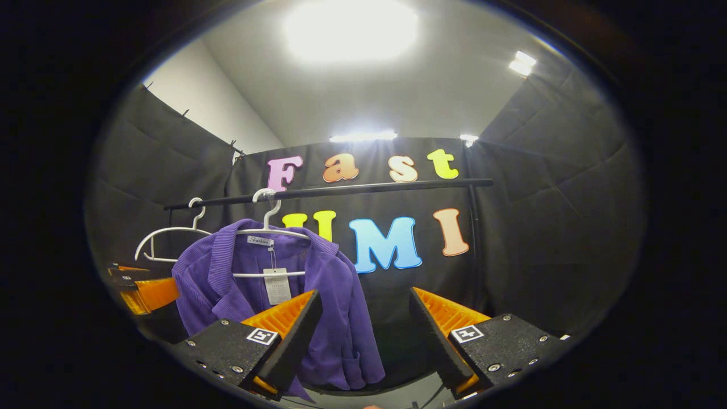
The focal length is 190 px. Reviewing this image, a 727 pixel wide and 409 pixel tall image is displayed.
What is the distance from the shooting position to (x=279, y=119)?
6.904 feet

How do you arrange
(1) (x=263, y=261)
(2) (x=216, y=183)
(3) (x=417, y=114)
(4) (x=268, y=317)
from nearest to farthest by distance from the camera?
(4) (x=268, y=317), (1) (x=263, y=261), (2) (x=216, y=183), (3) (x=417, y=114)

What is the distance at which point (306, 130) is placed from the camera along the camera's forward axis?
247.7cm

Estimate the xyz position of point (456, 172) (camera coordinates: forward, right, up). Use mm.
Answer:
(1047, 595, 264)

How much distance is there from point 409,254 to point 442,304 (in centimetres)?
77.2

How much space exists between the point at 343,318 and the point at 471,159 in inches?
48.61

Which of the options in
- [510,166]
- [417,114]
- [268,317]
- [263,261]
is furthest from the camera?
[417,114]

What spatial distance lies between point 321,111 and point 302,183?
167.0 cm

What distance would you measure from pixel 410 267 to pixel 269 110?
2616mm

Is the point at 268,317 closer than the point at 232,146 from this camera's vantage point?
Yes

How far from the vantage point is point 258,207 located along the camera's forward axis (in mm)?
1004

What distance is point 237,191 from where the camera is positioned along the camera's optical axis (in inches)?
41.09

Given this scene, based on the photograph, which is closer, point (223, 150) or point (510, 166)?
point (510, 166)

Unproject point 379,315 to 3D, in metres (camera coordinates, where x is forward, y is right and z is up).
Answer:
(0.721, 0.069, -0.572)

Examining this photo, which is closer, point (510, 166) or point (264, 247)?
point (264, 247)

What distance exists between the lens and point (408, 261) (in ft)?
2.700

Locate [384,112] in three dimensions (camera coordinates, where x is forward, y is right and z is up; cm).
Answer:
(218.3, 28.0, 150.9)

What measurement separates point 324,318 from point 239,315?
177mm

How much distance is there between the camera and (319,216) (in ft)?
3.134

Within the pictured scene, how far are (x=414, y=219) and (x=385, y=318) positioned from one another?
0.592 m

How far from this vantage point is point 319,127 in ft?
7.992

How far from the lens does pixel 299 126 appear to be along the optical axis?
92.80 inches

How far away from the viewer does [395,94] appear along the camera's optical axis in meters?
1.812
